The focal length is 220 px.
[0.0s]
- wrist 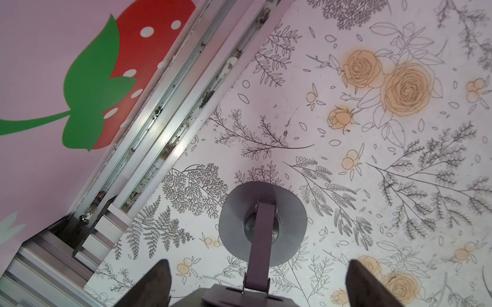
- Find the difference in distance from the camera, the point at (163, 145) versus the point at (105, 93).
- About 45 millimeters
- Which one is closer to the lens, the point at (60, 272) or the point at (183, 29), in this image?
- The point at (183, 29)
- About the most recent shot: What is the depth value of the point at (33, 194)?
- About 201 millimeters
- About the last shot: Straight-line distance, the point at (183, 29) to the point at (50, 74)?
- About 118 millimeters
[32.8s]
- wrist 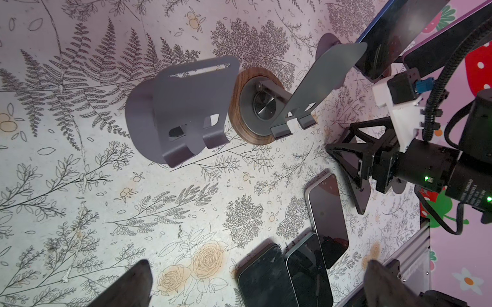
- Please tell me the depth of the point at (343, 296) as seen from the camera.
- About 408 millimeters
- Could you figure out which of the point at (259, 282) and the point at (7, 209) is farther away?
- The point at (259, 282)
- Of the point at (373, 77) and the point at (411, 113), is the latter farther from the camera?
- No
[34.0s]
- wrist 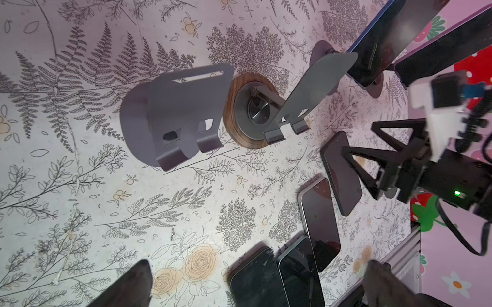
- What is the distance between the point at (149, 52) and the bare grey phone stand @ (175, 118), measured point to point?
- About 108 millimeters
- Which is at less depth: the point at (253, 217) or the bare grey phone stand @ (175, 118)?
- The bare grey phone stand @ (175, 118)
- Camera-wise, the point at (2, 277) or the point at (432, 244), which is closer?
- The point at (2, 277)
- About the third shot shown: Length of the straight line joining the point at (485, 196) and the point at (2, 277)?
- About 451 millimeters
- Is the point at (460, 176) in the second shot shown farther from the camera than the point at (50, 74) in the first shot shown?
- Yes
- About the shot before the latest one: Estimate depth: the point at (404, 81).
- About 250 millimeters
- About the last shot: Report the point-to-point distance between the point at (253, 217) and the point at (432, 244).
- About 638 millimeters
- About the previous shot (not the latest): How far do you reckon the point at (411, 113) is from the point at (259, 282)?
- About 281 millimeters
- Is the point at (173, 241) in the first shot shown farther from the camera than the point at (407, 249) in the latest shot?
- No
